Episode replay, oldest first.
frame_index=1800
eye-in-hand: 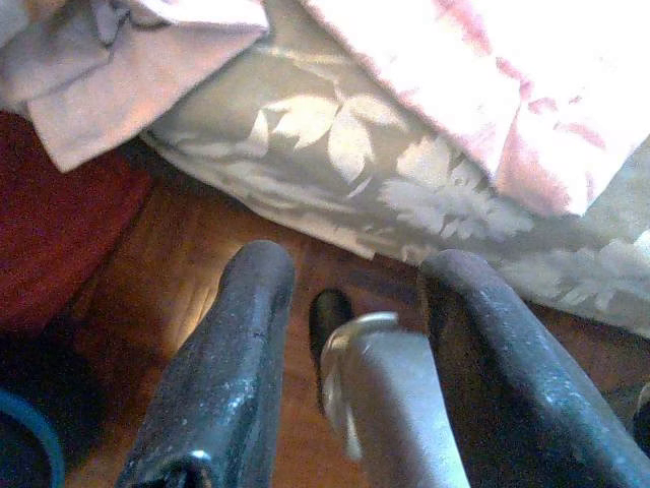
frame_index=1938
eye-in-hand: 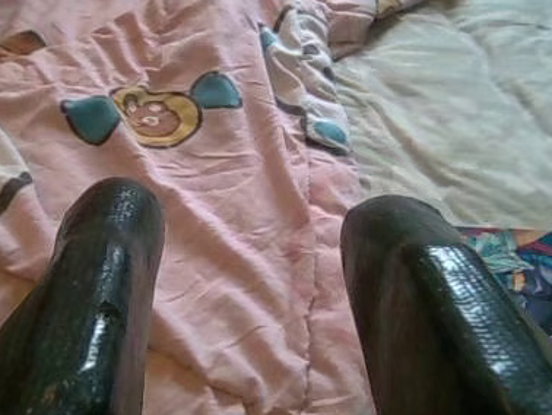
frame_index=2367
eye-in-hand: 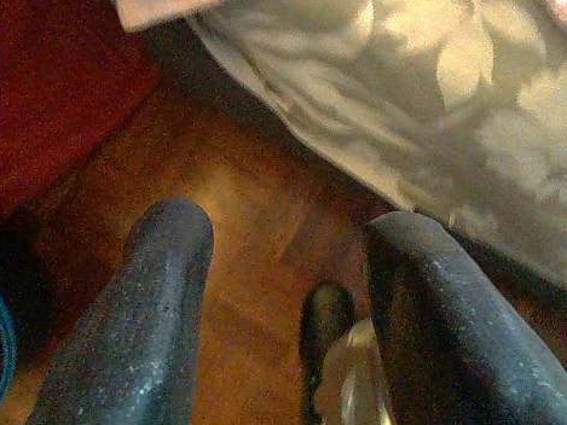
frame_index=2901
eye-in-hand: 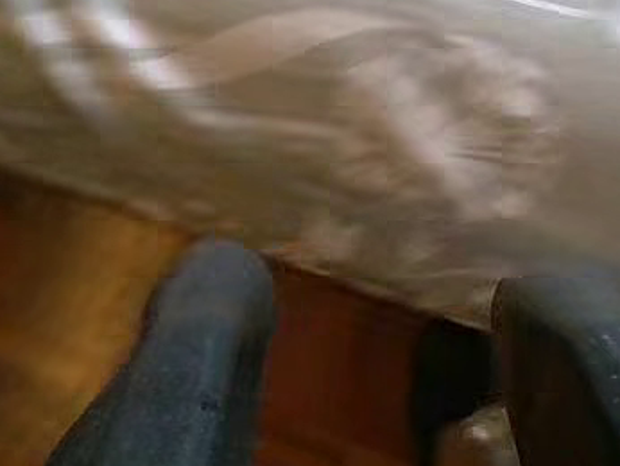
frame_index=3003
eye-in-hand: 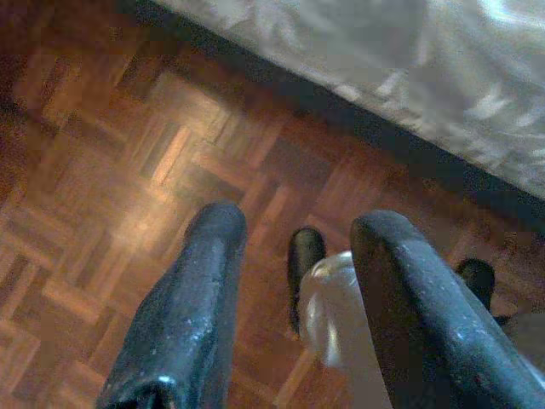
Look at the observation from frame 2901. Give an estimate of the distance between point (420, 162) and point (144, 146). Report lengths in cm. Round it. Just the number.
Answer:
14
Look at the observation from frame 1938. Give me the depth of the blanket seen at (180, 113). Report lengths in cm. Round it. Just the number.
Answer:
47
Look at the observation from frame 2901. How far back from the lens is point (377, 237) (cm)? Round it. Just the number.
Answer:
35
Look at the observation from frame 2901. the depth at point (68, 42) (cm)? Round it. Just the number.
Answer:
31
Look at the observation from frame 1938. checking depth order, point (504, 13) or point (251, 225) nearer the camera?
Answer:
point (251, 225)
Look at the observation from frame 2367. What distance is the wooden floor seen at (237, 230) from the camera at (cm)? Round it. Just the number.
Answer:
65
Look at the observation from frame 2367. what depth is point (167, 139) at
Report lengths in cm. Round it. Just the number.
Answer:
65
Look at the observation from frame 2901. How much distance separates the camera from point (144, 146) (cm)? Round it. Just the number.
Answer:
34
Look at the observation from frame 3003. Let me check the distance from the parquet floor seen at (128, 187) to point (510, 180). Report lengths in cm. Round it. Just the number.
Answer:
64
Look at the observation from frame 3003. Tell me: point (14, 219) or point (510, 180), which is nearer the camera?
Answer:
point (510, 180)
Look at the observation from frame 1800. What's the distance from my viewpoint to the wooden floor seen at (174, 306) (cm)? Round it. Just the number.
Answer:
63
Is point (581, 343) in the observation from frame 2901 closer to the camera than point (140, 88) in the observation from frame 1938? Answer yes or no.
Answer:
yes
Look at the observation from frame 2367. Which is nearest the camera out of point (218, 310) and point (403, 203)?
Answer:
point (403, 203)
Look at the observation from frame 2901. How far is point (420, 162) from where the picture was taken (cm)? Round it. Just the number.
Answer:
29
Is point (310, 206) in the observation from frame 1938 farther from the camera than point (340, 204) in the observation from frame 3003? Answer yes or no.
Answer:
no
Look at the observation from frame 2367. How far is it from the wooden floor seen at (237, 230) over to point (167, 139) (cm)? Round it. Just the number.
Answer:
16
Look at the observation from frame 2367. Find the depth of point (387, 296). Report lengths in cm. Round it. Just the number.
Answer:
9
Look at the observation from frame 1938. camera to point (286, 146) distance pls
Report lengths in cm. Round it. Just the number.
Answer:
48
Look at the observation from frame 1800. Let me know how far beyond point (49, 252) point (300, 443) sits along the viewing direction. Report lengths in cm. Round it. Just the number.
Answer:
10
